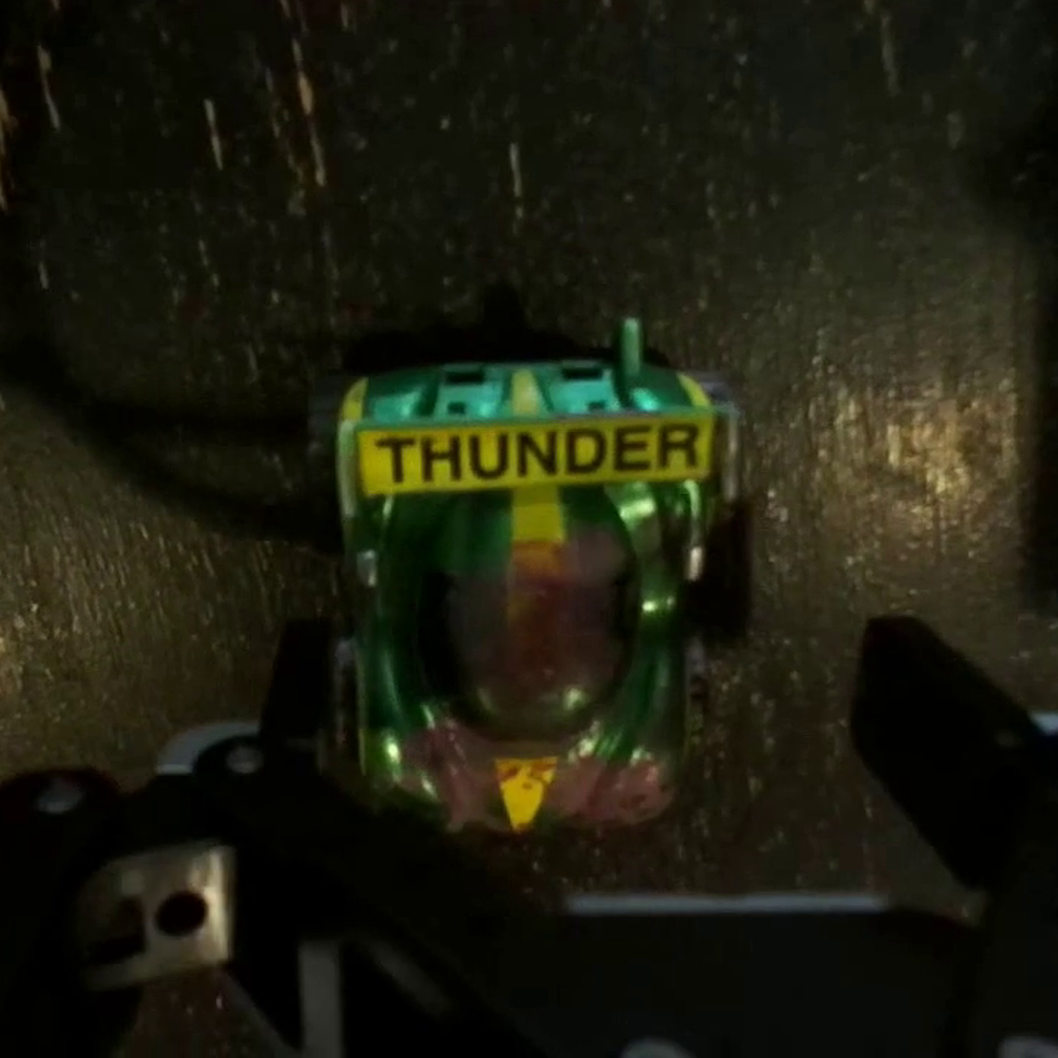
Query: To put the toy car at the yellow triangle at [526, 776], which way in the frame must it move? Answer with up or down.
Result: Down
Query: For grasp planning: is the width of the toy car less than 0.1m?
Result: Yes
